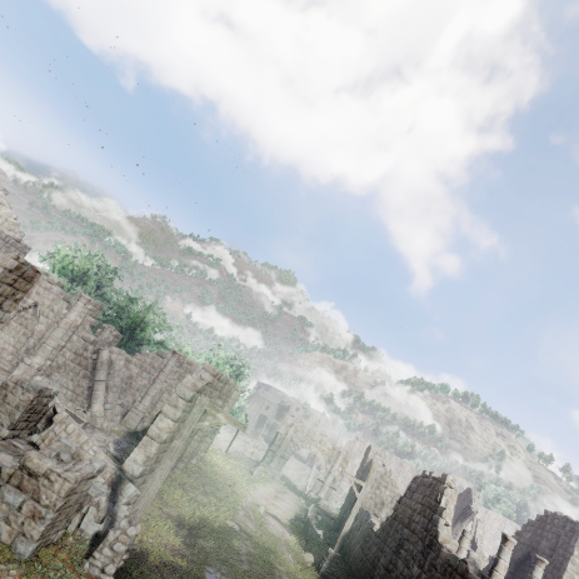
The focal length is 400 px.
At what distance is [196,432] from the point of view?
22.5 meters

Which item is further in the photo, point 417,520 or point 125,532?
point 417,520

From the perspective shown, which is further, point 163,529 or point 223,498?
point 223,498

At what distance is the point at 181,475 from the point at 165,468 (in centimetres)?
1251

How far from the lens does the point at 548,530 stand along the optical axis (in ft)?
78.1

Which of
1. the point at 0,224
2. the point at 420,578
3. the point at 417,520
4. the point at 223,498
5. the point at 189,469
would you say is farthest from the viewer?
the point at 0,224

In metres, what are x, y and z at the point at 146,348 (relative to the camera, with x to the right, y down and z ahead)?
(-12.31, 5.22, 34.33)

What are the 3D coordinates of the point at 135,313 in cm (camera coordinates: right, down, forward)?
(-1235, 204, 3204)

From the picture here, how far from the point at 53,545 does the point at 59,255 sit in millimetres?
34195

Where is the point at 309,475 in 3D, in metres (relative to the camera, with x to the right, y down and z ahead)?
(2.62, 24.55, 51.16)

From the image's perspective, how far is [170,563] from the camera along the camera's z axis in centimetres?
1180

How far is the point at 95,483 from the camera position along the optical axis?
12.5 m

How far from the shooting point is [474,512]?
33.4 m

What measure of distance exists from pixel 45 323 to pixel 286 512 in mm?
20203

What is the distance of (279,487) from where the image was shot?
115 feet

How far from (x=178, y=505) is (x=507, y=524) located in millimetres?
68272

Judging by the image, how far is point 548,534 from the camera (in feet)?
77.6

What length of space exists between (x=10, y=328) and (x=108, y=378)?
7.23m

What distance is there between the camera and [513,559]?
25151 millimetres

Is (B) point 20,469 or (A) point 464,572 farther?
(A) point 464,572

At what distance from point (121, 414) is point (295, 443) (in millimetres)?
19496

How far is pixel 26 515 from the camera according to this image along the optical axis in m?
8.59

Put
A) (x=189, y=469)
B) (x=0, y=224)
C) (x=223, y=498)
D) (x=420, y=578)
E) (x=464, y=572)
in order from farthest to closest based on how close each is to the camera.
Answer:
(x=0, y=224) > (x=189, y=469) > (x=223, y=498) > (x=420, y=578) > (x=464, y=572)
